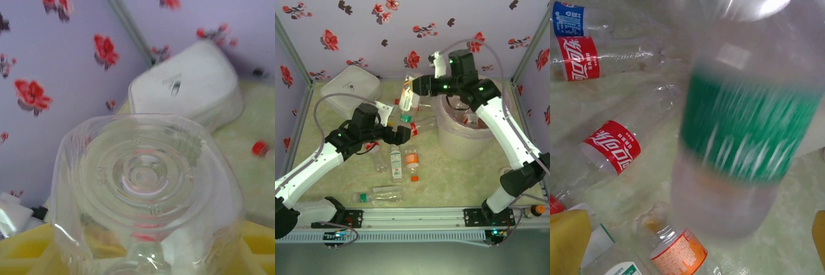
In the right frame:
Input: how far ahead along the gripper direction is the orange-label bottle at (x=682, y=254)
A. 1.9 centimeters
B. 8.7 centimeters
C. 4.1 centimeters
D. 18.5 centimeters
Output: B. 8.7 centimeters
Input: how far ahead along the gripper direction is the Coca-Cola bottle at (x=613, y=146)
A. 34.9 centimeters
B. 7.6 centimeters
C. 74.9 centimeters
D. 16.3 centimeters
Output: D. 16.3 centimeters
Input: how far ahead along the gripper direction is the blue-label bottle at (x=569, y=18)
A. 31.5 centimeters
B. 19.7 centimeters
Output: A. 31.5 centimeters
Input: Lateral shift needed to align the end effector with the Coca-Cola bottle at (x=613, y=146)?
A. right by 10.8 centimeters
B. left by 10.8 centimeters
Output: B. left by 10.8 centimeters
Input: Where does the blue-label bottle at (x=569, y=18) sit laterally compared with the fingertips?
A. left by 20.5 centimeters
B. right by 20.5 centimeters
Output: A. left by 20.5 centimeters
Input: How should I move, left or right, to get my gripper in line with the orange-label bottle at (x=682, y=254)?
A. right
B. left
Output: B. left
